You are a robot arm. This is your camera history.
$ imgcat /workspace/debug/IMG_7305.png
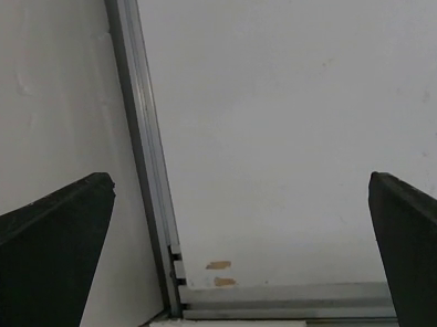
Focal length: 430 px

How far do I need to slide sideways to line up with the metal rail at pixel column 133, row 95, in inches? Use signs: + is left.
+5.7
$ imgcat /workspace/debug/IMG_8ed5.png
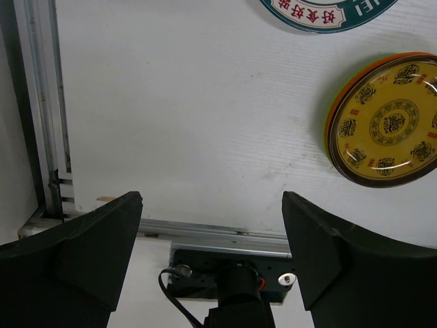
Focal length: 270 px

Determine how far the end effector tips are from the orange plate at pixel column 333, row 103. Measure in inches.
8.9
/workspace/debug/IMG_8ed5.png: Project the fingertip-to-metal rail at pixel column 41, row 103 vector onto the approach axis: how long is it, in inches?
7.2
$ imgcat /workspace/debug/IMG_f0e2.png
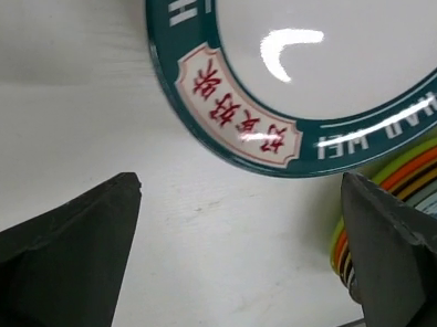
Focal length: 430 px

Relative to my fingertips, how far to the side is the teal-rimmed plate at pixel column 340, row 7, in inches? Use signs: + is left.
-1.6
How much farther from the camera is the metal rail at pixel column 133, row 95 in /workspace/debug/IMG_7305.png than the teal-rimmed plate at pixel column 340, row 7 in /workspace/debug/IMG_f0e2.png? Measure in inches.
14.3
